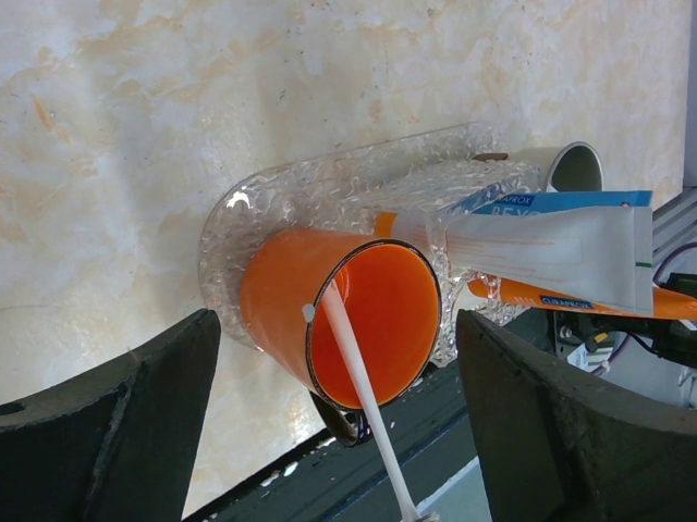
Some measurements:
Given 20 in, is point (679,389) nearer the camera than that?
=> no
How much distance separates the camera from point (325,134)? (in inches) No need to be exact.
=> 12
distance from camera to point (653,176)? (in inches) No need to be exact.
=> 24
How far off is point (417,185) from whoever took this picture? (in inches) No need to be exact.
=> 12
depth from camera for point (393,474)
(in inches) No need to be exact.
=> 9
